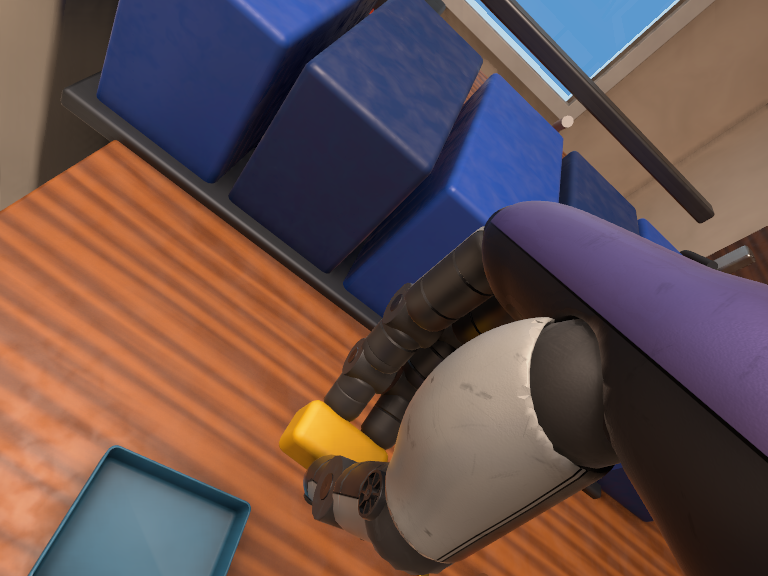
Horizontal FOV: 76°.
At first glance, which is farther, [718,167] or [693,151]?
[693,151]

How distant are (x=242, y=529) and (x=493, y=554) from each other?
1.627ft

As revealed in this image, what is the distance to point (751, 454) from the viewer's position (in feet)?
0.257

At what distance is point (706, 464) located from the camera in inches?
3.31

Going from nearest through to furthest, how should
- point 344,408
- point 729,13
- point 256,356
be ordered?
point 344,408 → point 256,356 → point 729,13

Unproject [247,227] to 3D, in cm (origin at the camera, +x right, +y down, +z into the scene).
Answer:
(-25.0, -11.1, 89.2)

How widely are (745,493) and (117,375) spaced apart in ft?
2.373

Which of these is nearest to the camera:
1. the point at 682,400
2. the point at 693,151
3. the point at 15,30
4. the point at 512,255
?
the point at 682,400

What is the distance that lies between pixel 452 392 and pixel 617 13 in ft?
11.679

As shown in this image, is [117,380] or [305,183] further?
[305,183]

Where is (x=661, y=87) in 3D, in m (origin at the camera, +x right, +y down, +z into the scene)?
(1.815, -1.311, 3.191)

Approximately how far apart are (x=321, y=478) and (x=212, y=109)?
2.315ft

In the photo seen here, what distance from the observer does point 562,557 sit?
978mm

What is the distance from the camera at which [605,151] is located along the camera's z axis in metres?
3.559

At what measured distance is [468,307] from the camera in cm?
24.2

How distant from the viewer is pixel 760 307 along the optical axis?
9.5 cm

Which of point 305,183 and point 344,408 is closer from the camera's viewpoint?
point 344,408

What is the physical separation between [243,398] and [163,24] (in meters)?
0.564

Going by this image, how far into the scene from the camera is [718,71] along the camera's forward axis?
3.043 m

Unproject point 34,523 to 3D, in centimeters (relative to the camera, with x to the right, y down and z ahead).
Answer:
(-38.6, 26.0, 53.9)

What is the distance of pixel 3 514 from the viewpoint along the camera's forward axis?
528 mm

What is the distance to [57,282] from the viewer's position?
67.4 centimetres

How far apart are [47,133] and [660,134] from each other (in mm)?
3598
